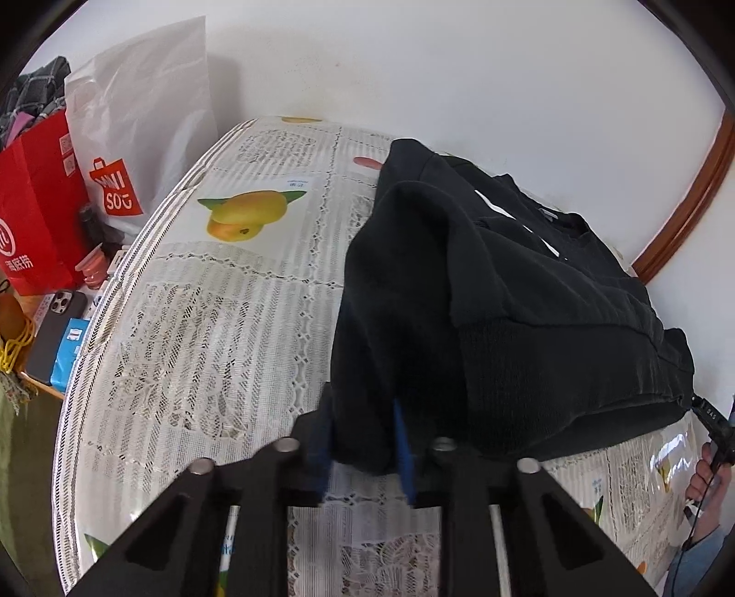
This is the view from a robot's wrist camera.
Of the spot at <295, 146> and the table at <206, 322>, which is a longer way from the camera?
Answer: the spot at <295, 146>
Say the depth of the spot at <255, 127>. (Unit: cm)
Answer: 28.2 centimeters
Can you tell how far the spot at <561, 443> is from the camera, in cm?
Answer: 12.3 centimeters
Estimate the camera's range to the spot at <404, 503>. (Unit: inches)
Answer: 4.2 inches
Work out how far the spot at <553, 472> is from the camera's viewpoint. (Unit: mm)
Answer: 129 millimeters
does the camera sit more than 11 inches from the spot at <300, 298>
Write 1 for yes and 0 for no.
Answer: 0
